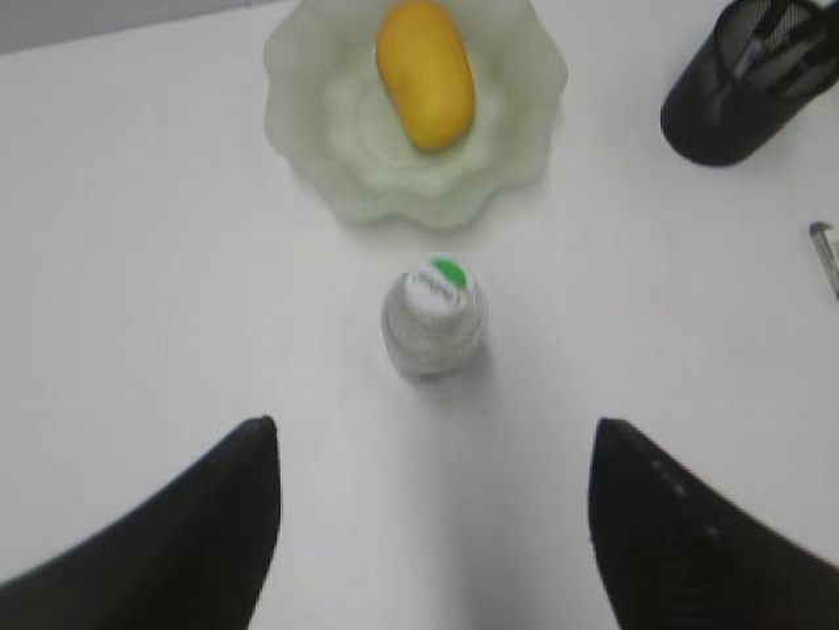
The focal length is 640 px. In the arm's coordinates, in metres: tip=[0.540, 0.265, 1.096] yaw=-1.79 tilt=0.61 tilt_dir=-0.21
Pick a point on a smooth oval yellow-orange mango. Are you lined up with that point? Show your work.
Smooth oval yellow-orange mango: at (421, 51)
Spot straight below the gripper: (428, 454)
Gap right in the picture ≈ -0.005 m
Gap up in the picture ≈ 0.268 m
Picture right, in the arm's axes = (cos(yaw), sin(yaw)) = (cos(-1.79), sin(-1.79)) = (-0.217, -0.976)
Picture up, in the arm's axes = (-sin(yaw), cos(yaw)) = (0.976, -0.217)
Move = gap right * picture right + gap up * picture up = -0.005 * (-0.217, -0.976) + 0.268 * (0.976, -0.217) = (0.263, -0.053) m
New position = tip + move = (0.540, 0.265) + (0.263, -0.053) = (0.803, 0.212) m
Length of the move = sqrt(0.263^2 + (-0.053)^2) = 0.268 m
Lined up (within 0.02 m)? 0.268 >= 0.02, so no
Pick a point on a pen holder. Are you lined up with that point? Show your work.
Pen holder: at (721, 112)
Spot straight below the gripper: (428, 454)
Gap right in the picture ≈ 0.190 m
Gap up in the picture ≈ 0.219 m
Picture right, in the arm's axes = (cos(yaw), sin(yaw)) = (cos(-1.79), sin(-1.79)) = (-0.217, -0.976)
Picture up, in the arm's axes = (-sin(yaw), cos(yaw)) = (0.976, -0.217)
Move = gap right * picture right + gap up * picture up = 0.190 * (-0.217, -0.976) + 0.219 * (0.976, -0.217) = (0.173, -0.233) m
New position = tip + move = (0.540, 0.265) + (0.173, -0.233) = (0.713, 0.032) m
Length of the move = sqrt(0.173^2 + (-0.233)^2) = 0.290 m
Lined up (within 0.02 m)? 0.290 >= 0.02, so no
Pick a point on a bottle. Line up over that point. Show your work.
Bottle: at (435, 305)
Spot straight below the gripper: (428, 454)
Gap right in the picture ≈ 0.003 m
Gap up in the picture ≈ 0.066 m
Picture right, in the arm's axes = (cos(yaw), sin(yaw)) = (cos(-1.79), sin(-1.79)) = (-0.217, -0.976)
Picture up, in the arm's axes = (-sin(yaw), cos(yaw)) = (0.976, -0.217)
Move = gap right * picture right + gap up * picture up = 0.003 * (-0.217, -0.976) + 0.066 * (0.976, -0.217) = (0.064, -0.017) m
New position = tip + move = (0.540, 0.265) + (0.064, -0.017) = (0.604, 0.248) m
Length of the move = sqrt(0.064^2 + (-0.017)^2) = 0.066 m
Lined up before the move (within 0.02 m)? 0.066 >= 0.02, so no
